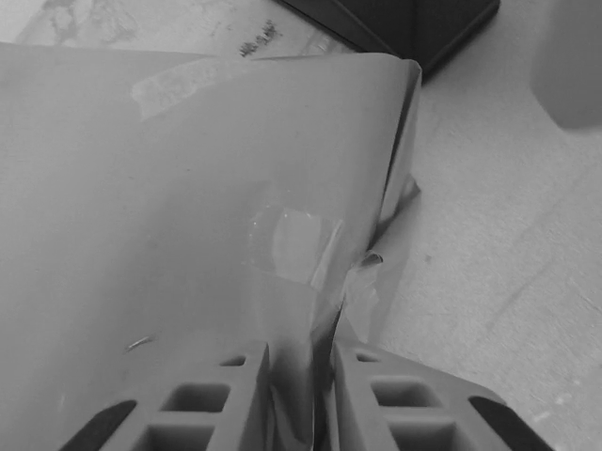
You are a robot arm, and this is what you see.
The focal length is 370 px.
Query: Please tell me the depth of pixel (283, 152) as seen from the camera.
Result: 4.2 inches
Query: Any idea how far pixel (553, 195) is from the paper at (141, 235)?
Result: 6.4 inches
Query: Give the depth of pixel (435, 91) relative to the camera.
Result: 7.4 inches
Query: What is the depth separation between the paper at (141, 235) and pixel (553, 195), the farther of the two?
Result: 1.6 inches
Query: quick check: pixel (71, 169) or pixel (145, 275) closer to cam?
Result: pixel (145, 275)
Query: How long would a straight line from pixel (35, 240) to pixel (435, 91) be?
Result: 7.4 inches
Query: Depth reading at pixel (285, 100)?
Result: 4.6 inches
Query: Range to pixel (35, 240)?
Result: 4.9 inches
